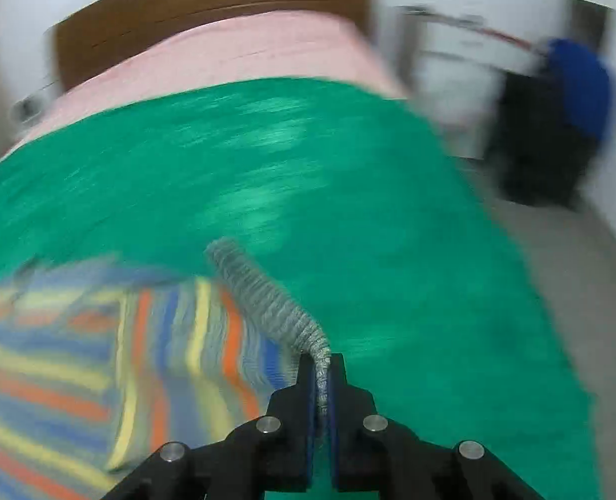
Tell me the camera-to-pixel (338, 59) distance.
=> ~100.7 cm
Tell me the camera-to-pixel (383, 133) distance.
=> ~49.5 cm
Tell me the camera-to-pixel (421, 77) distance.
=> ~114.8 cm
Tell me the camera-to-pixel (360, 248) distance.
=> ~28.1 cm
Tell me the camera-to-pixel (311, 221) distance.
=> ~30.9 cm
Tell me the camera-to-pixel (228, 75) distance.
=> ~95.9 cm
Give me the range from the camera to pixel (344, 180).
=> ~36.3 cm
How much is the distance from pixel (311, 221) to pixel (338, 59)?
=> ~99.4 cm
